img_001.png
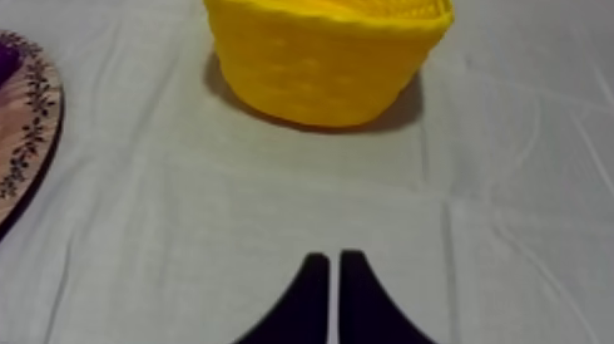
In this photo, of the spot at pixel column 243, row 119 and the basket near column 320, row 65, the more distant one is the spot at pixel column 243, row 119.
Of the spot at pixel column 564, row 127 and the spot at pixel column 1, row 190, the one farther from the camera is the spot at pixel column 564, row 127.
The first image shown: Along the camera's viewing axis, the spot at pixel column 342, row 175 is 34.8 centimeters out.
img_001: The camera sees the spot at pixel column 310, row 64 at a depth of 31.6 centimeters.
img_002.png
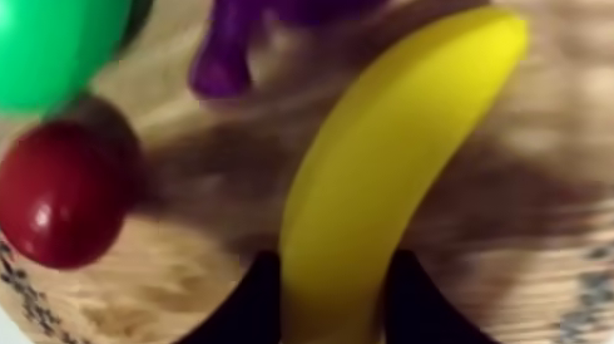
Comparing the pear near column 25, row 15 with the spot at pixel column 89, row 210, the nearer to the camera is the pear near column 25, row 15.
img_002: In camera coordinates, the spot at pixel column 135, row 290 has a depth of 18.2 centimeters.
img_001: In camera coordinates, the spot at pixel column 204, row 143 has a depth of 35.0 centimeters.
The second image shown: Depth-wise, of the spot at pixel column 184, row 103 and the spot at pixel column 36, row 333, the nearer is the spot at pixel column 184, row 103.
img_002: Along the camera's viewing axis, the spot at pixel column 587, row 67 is 12.0 centimeters out.
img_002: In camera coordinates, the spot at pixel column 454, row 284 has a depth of 15.8 centimeters.
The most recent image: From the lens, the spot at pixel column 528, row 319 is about 15.3 centimeters away.
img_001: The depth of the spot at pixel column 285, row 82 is 33.4 centimeters.
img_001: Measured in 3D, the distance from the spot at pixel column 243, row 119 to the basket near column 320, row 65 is 8.5 centimeters.
